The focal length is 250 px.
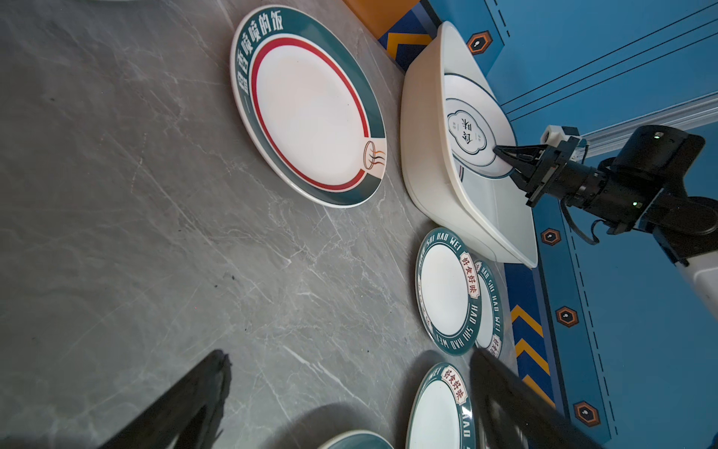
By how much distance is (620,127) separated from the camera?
620 mm

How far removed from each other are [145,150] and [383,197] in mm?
262

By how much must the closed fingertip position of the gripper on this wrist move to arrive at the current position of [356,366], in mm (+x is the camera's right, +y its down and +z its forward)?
(8, 92, 169)

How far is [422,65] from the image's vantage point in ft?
1.30

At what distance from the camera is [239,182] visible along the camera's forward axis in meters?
0.21

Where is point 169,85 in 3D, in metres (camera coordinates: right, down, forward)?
(-0.134, -0.094, 0.187)

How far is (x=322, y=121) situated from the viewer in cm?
29.5

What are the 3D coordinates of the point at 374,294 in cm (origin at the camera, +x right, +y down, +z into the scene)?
(3.0, 8.4, 30.4)

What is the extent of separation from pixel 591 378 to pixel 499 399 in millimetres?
778

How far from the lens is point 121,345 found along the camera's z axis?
144 millimetres

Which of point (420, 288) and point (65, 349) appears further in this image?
point (420, 288)

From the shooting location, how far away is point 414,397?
32.1 centimetres

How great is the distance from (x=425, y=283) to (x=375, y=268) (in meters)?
0.12

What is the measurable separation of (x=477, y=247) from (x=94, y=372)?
1.763 ft

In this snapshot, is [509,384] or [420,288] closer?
[509,384]

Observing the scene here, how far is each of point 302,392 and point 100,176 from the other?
20.7cm

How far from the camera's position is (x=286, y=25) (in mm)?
262

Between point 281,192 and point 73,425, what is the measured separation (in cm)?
18.1

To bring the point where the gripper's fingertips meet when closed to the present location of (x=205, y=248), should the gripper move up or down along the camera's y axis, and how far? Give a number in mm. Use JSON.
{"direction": "up", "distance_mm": 32}

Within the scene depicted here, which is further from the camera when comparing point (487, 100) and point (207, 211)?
point (487, 100)

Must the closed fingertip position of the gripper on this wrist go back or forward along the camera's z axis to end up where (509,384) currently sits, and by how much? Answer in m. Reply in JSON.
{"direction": "back", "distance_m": 0.018}

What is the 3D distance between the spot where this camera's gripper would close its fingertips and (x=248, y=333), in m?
0.13

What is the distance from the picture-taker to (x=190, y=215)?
0.593 ft

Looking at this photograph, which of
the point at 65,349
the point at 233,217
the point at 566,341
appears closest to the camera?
the point at 65,349

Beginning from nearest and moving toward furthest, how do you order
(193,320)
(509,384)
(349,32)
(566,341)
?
(509,384) < (193,320) < (349,32) < (566,341)

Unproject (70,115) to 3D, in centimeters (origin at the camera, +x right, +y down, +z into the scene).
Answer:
(-16.3, -5.7, 14.7)

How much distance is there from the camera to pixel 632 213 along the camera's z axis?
347 mm
